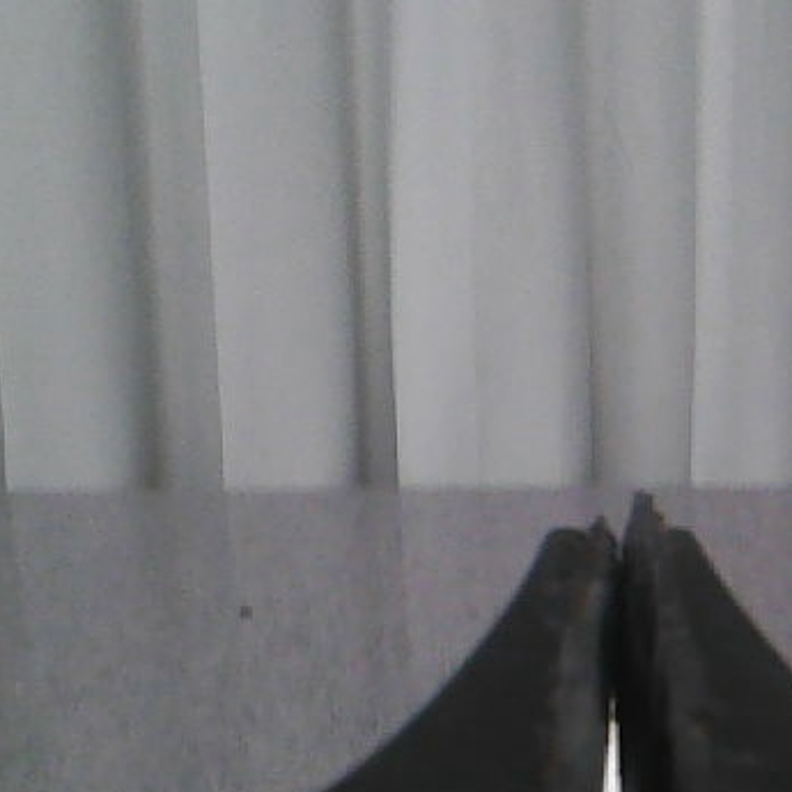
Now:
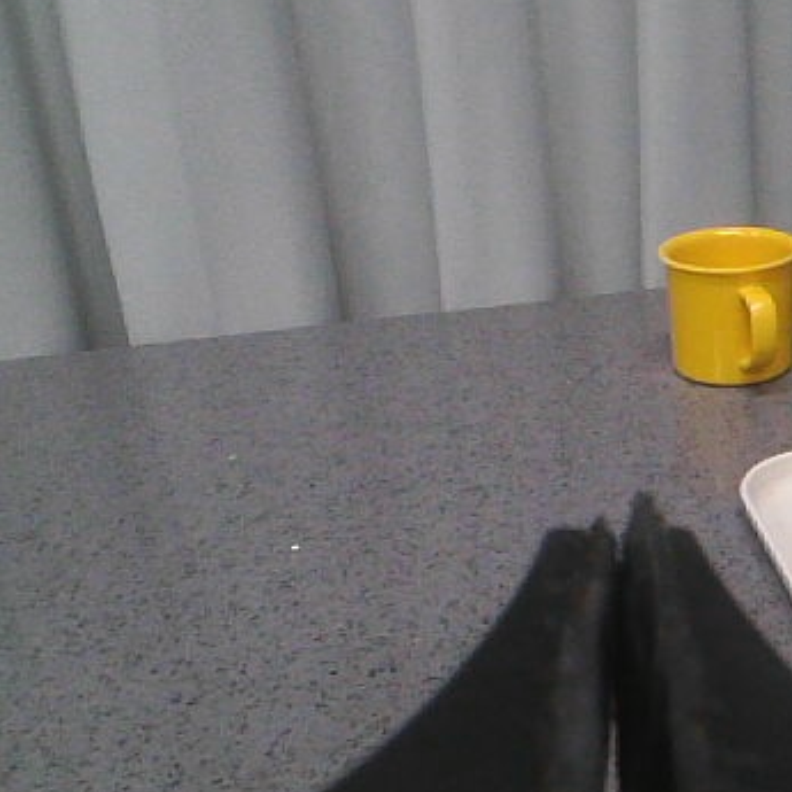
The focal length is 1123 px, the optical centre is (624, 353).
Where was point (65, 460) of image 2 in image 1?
[333, 579]
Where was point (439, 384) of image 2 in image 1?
hidden
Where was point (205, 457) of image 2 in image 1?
[459, 590]
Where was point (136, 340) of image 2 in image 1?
[405, 486]
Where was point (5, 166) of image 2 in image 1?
[321, 316]
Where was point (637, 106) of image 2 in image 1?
out of view
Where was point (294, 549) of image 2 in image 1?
hidden
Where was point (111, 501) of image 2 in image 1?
[370, 618]
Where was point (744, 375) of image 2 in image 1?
out of view
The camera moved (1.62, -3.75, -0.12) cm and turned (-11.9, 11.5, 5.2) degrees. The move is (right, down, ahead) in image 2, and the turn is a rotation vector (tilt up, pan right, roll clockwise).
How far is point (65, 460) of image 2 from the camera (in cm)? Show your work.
Match in image 1: (333, 579)
Lens distortion: small
Corrected for the turn = (333, 579) rotated by (11.9, -11.5, -5.2) degrees = (98, 387)
Parallax in y = 387 - 460 = -73 px
Pixels from centre = 387 - 353 = 34 px
Depth = (focal length * move down - pixels from centre * move ahead) / parallax = (1123 * (-3.75) - 34 * (-0.12)) / (-73) = (-4211.25 - (-4.08)) / (-73) = -4207.17 / (-73) = 57.6 cm
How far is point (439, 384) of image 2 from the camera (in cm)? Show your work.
Match in image 1: hidden, so can't triangulate
Estimated depth ≈ 64.0 cm
